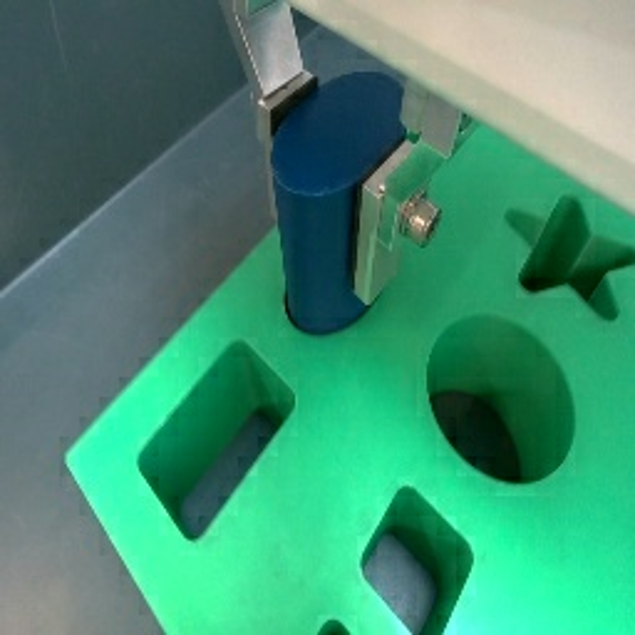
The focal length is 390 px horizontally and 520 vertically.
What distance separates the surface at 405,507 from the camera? 14.0 cm.
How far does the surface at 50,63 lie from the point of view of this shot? 23.0 cm.
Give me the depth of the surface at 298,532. 12.6 cm.
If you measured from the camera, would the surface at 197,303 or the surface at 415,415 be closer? The surface at 415,415.
